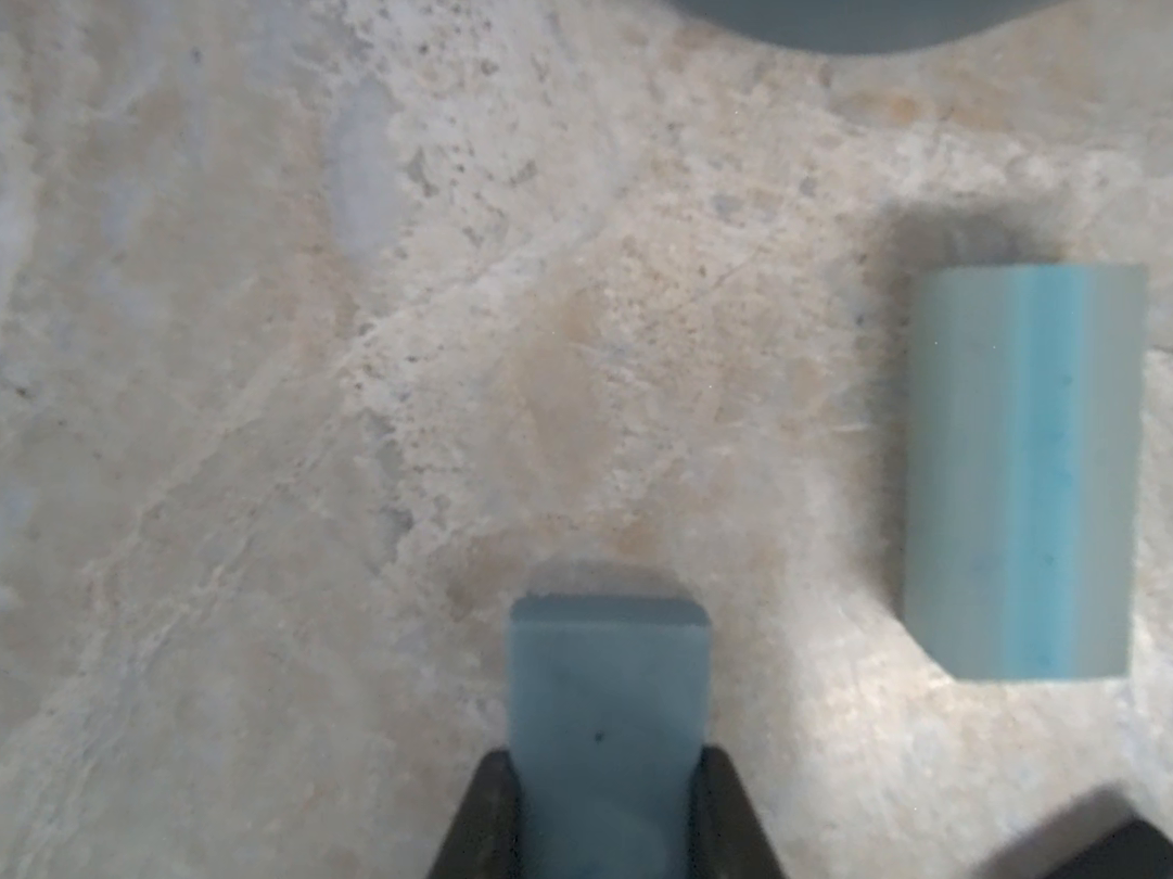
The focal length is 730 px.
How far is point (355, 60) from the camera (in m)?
0.09
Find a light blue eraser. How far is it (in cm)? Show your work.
Pixel: (1023, 338)
Endpoints: (1019, 679), (1029, 266)
Size in the image = sqrt((1029 - 1019)^2 + (679 - 266)^2) = 413 px
Actual size: about 4.3 cm
Distance = focal length * actual size / size in the image = 730 * 4.3 / 413 = 7.6 cm
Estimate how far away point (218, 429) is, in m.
0.09
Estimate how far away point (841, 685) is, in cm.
9.6
